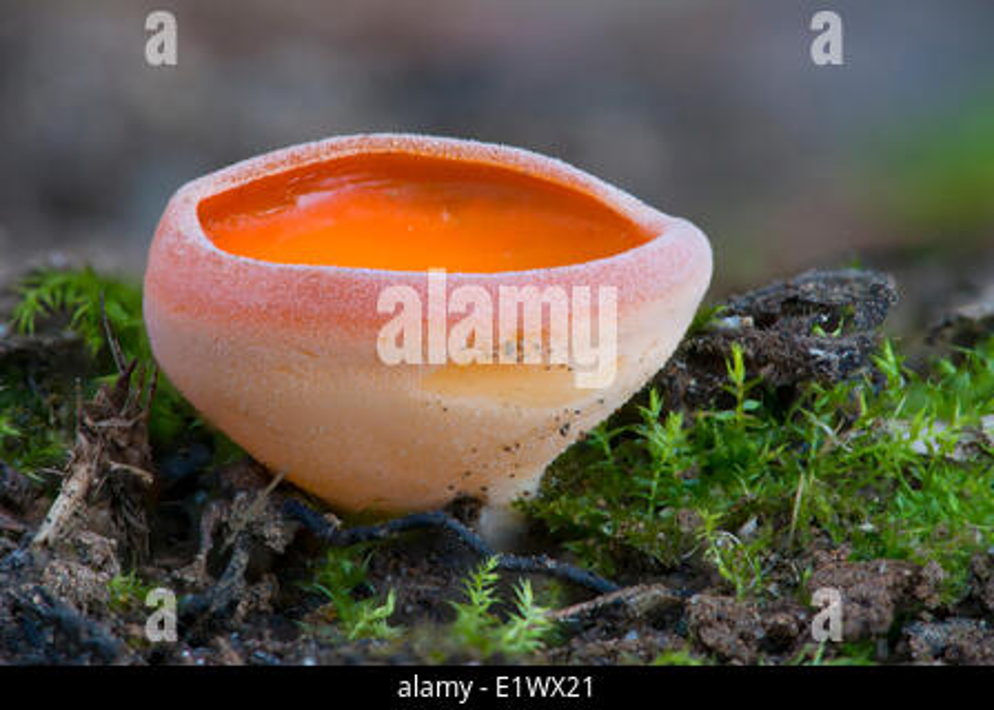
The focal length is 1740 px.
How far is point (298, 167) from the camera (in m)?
0.096
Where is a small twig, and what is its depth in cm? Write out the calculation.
Position in the image: (449, 526)
Edge pixels: (285, 509), (613, 584)
Span in pixels = √((613 − 285)² + (584 − 509)²) = 336 px
Actual span ≈ 1.7 cm
Distance = focal length × actual span ÷ span in pixels = 1740 × 1.7 ÷ 336 = 8.8 cm
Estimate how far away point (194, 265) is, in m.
0.084
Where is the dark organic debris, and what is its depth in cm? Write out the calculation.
Position in the image: (784, 336)
Edge pixels: (648, 384), (895, 296)
Span in pixels = √((895 − 648)² + (384 − 296)²) = 262 px
Actual span ≈ 1.5 cm
Distance = focal length × actual span ÷ span in pixels = 1740 × 1.5 ÷ 262 = 10.0 cm
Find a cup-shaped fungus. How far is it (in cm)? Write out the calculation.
Position in the image: (416, 313)
Edge pixels: (145, 313), (695, 305)
Span in pixels = √((695 − 145)² + (313 − 305)²) = 550 px
Actual span ≈ 2.7 cm
Distance = focal length × actual span ÷ span in pixels = 1740 × 2.7 ÷ 550 = 8.5 cm
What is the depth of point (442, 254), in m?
0.103
